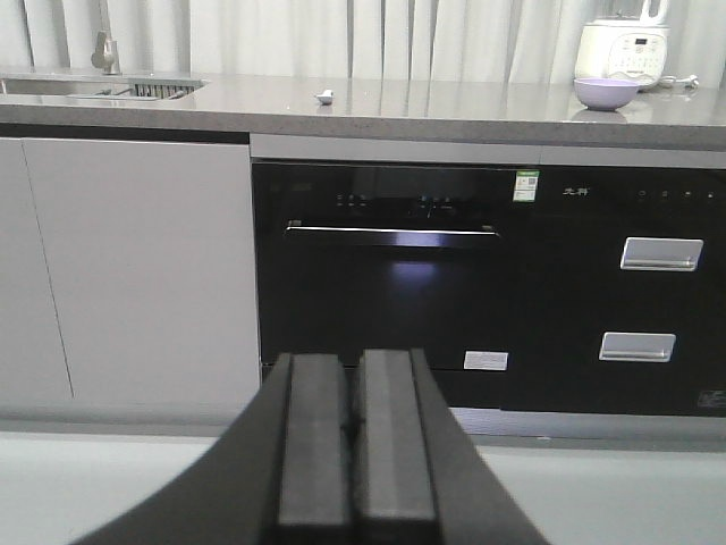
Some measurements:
the bowl width across (cm) ... 6.7
the spoon to the bowl straight line (cm) ... 58.6
